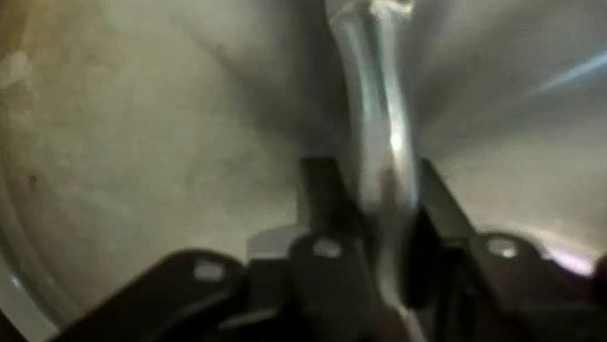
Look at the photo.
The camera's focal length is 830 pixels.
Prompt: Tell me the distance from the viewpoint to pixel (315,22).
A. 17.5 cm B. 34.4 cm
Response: A. 17.5 cm

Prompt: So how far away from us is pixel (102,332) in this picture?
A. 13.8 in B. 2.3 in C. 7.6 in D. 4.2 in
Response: D. 4.2 in

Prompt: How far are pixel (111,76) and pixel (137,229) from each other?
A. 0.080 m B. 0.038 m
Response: B. 0.038 m

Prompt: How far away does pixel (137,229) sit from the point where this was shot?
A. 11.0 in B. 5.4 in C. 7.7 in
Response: C. 7.7 in

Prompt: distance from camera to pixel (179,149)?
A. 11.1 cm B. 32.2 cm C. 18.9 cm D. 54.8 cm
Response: C. 18.9 cm

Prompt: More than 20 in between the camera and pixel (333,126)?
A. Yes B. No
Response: B. No

